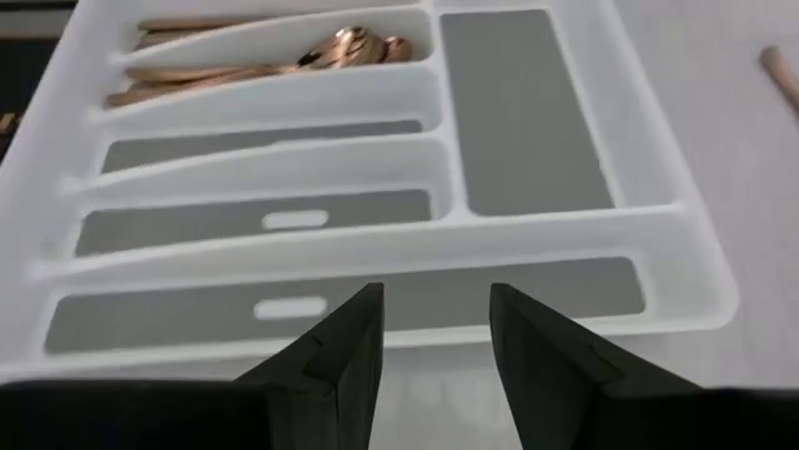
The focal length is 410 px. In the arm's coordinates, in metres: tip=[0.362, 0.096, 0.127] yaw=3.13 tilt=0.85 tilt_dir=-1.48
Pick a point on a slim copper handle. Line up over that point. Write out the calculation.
Slim copper handle: pixel (775, 63)
Going straight down, the gripper lands at: (444, 370)
Gap right in the image ≈ 0.262 m
Gap up in the image ≈ 0.221 m
Image right, in the arm's axes = (cos(yaw), sin(yaw)) = (cos(3.13), sin(3.13)) = (-1.000, 0.012)
Image up, in the arm's axes = (-sin(yaw), cos(yaw)) = (-0.012, -1.000)
Move = gap right × image right + gap up × image up = 0.262 × (-1.000, 0.012) + 0.221 × (-0.012, -1.000) = (-0.265, -0.218) m
Goal = tip + move = (0.362, 0.096) + (-0.265, -0.218) = (0.097, -0.122) m
Length of the move = √((-0.265)² + (-0.218)²) = 0.343 m
Already lined up (within 0.02 m)? 0.343 ≥ 0.02, so no
